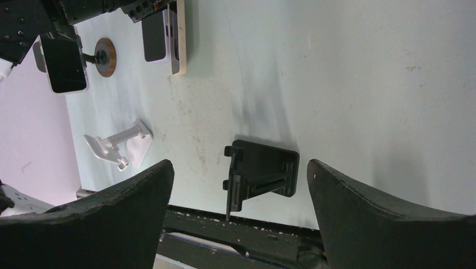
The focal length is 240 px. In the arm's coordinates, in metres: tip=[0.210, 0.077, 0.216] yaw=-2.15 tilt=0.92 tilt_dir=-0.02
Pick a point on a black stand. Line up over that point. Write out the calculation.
Black stand: pixel (263, 165)
Spot straight below the gripper: (331, 129)
Offset right in the picture ≈ -0.092 m
Offset up in the picture ≈ -0.059 m
Picture right, in the arm's axes = (cos(yaw), sin(yaw)) = (cos(-2.15), sin(-2.15)) = (-0.547, -0.837)
Picture up, in the arm's axes = (-sin(yaw), cos(yaw)) = (0.837, -0.547)
Move = offset right × picture right + offset up × picture up = -0.092 × (-0.547, -0.837) + (-0.059) × (0.837, -0.547) = (0.001, 0.109) m
Target = tip + move = (0.210, 0.077) + (0.001, 0.109) = (0.211, 0.186) m
Distance to move = √(0.001² + 0.109²) = 0.109 m
Lined up to begin with (within 0.02 m)? 0.109 ≥ 0.02, so no
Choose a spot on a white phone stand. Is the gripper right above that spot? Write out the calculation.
White phone stand: pixel (136, 135)
Spot straight below the gripper: (331, 129)
Offset right in the picture ≈ -0.395 m
Offset up in the picture ≈ -0.036 m
Picture right, in the arm's axes = (cos(yaw), sin(yaw)) = (cos(-2.15), sin(-2.15)) = (-0.547, -0.837)
Picture up, in the arm's axes = (-sin(yaw), cos(yaw)) = (0.837, -0.547)
Move = offset right × picture right + offset up × picture up = -0.395 × (-0.547, -0.837) + (-0.036) × (0.837, -0.547) = (0.186, 0.350) m
Target = tip + move = (0.210, 0.077) + (0.186, 0.350) = (0.396, 0.427) m
Distance to move = √(0.186² + 0.350²) = 0.396 m
Lined up (within 0.02 m)? 0.396 ≥ 0.02, so no
